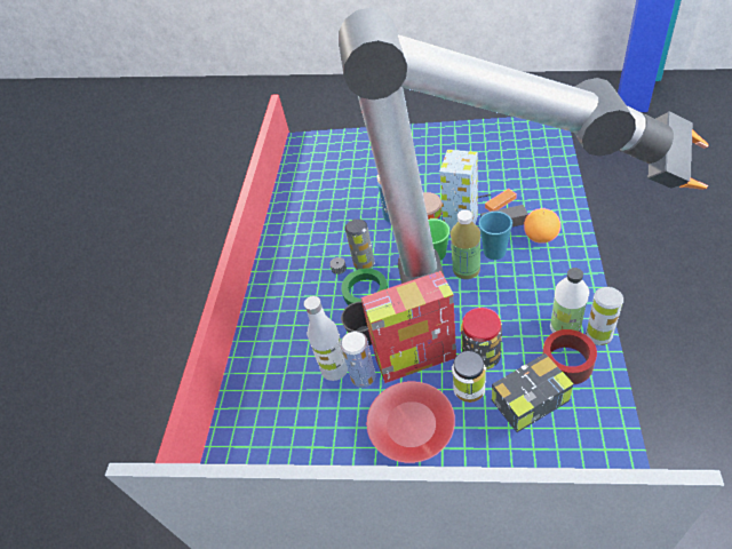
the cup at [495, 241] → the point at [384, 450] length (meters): 0.54
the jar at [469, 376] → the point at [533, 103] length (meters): 0.50
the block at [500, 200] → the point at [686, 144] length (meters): 0.52
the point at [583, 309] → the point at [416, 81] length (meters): 0.60
